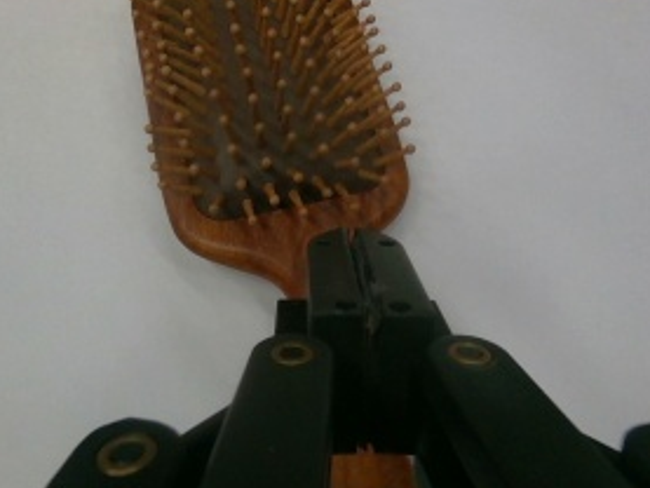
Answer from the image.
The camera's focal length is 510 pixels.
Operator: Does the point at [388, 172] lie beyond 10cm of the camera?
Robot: yes
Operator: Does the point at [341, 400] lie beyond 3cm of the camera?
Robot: yes
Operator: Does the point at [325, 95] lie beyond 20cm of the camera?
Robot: no
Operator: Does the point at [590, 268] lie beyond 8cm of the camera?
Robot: yes
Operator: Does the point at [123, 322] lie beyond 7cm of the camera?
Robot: yes
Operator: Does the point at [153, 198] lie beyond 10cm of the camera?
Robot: yes
